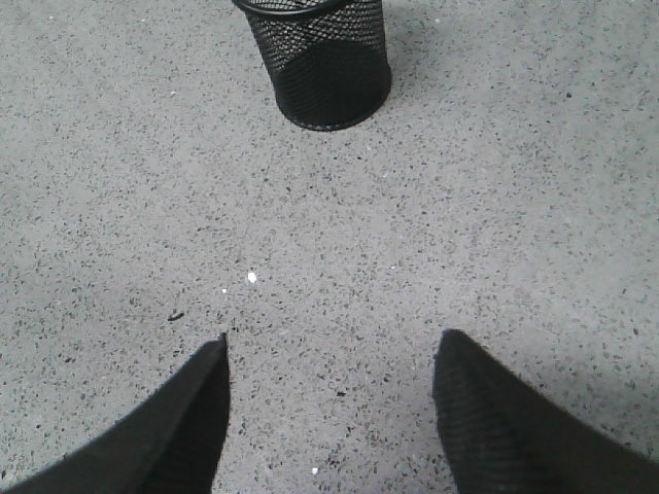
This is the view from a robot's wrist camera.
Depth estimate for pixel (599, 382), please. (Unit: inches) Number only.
9.4
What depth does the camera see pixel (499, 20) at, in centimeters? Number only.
35.8
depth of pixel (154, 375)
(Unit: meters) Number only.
0.274
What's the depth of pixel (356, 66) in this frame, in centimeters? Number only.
30.6
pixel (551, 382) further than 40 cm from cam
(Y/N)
N
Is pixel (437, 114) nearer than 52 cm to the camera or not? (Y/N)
Y
